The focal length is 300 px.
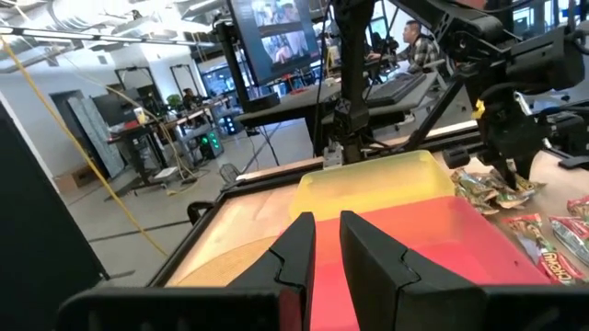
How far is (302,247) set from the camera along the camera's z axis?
0.249 feet

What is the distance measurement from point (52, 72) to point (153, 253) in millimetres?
3891

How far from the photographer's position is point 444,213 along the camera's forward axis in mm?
397

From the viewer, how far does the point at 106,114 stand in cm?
451.0

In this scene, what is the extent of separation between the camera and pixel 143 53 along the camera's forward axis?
16.499 ft

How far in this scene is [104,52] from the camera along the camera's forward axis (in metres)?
4.92

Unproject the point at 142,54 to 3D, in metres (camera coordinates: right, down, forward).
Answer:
(-2.642, -1.952, 5.043)

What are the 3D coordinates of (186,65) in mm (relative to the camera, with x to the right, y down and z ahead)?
(-1921, -1793, 5147)

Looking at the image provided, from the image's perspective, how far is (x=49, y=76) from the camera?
4542mm

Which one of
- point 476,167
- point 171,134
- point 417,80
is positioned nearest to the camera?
point 476,167

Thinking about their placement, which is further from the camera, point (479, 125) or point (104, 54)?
point (104, 54)

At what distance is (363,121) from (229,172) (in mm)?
1706

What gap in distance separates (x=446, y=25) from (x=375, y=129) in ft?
1.98

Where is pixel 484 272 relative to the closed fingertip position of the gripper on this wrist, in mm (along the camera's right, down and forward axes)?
(207, 101, 232)

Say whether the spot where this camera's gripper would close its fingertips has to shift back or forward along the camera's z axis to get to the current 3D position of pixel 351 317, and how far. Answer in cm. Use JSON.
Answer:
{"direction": "forward", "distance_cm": 22.7}

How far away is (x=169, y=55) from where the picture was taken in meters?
5.18

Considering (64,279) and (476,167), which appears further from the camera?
(64,279)

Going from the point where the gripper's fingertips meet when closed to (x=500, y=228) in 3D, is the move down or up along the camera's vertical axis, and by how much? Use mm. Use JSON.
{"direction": "down", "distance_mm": 61}

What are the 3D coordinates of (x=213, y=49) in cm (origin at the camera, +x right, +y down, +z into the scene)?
(-148.6, -212.0, 524.7)

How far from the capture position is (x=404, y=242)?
41.8 cm

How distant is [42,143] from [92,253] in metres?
3.19

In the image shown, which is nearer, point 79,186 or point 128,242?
point 128,242

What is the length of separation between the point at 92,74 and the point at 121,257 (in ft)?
11.85

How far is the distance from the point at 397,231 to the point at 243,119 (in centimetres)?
100.7

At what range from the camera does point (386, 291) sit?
6.4 centimetres

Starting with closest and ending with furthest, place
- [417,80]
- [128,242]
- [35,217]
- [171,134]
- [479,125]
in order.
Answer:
[479,125]
[417,80]
[35,217]
[128,242]
[171,134]

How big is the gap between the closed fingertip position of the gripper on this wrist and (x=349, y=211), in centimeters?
1.0
